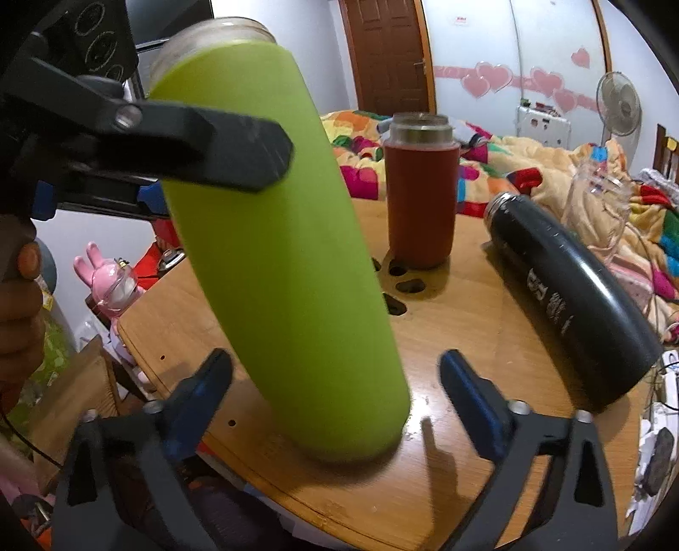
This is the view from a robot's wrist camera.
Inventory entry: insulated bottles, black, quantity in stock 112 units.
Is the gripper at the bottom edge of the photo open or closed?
It is open.
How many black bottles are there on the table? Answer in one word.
One
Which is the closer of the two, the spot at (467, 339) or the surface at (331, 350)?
The surface at (331, 350).
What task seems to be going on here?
Someone seems to be using grippers to handle bottles on a wooden table.
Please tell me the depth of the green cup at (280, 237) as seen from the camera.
0.07m.
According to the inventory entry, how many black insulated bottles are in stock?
112 units
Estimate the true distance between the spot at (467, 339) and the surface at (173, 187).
0.19m.
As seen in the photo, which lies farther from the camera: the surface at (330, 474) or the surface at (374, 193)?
The surface at (374, 193).
